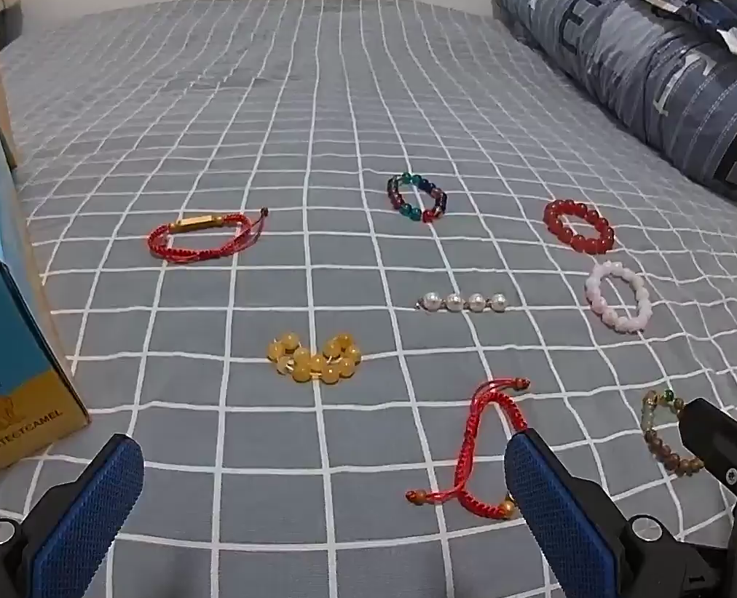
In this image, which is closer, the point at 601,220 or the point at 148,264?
the point at 148,264

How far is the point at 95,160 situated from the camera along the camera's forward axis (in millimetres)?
400

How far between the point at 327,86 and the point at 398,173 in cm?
31.3

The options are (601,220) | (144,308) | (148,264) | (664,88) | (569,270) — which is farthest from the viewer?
(664,88)

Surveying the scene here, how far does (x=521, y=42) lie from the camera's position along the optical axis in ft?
3.22

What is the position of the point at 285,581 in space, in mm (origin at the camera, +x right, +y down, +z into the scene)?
(-32, 116, 155)

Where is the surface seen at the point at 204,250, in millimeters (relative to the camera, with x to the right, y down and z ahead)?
(-115, -35, 300)

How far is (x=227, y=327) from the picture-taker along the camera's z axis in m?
0.25

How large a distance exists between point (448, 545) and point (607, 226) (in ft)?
1.12

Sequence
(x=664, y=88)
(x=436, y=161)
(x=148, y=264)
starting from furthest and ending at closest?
(x=664, y=88), (x=436, y=161), (x=148, y=264)

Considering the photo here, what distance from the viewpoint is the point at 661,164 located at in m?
0.61

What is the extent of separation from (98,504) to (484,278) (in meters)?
0.28

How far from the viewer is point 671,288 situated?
1.123ft

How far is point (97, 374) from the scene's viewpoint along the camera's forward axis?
220 mm

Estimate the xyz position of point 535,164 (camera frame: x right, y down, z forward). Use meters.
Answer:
(0.199, -0.158, 0.486)

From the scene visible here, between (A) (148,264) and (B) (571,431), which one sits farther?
(A) (148,264)

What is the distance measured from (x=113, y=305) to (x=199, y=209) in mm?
117

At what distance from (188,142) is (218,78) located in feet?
0.90

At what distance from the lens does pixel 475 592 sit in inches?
6.24

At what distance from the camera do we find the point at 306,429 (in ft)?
0.69

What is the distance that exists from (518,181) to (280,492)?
0.39 m

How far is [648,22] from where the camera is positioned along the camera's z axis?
58.9cm

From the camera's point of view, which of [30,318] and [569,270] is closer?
[30,318]
